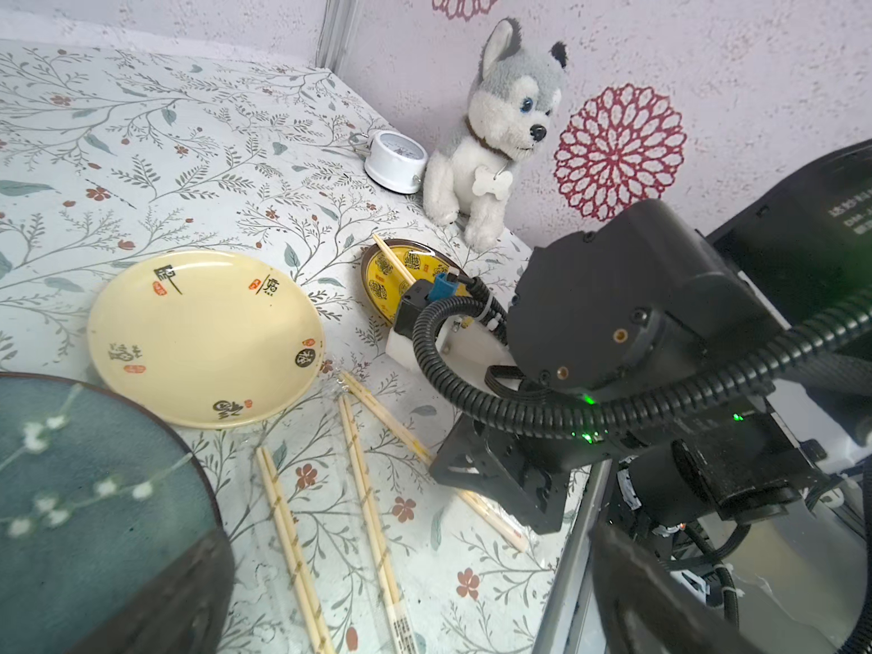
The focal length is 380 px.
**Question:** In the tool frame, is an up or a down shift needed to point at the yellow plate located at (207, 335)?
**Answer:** down

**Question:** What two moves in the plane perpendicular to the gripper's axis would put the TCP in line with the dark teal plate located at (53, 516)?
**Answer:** 0.176m left, 0.066m down

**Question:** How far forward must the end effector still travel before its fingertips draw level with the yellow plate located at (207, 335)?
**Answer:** about 0.184m

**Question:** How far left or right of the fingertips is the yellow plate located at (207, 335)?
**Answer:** 0.157m left

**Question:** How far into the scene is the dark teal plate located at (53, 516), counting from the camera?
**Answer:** about 0.179m

